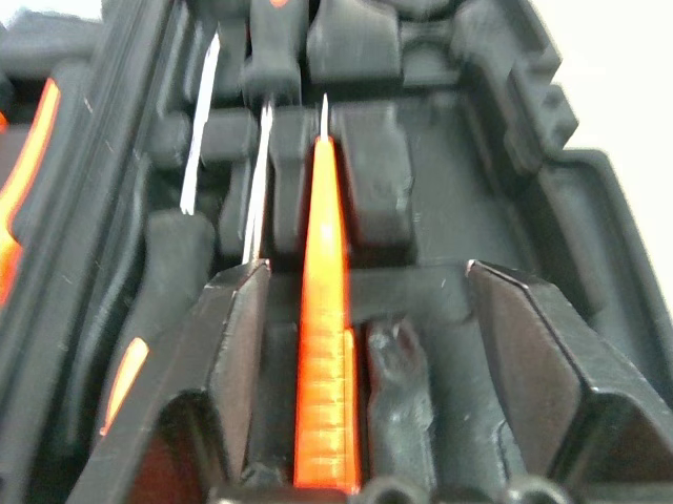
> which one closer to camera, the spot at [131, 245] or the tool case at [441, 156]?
The spot at [131, 245]
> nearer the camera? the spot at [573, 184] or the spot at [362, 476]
The spot at [362, 476]
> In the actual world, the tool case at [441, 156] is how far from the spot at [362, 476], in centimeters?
10 cm
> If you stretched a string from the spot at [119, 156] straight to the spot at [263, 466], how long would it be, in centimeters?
9 cm
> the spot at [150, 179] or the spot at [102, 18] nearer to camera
The spot at [150, 179]
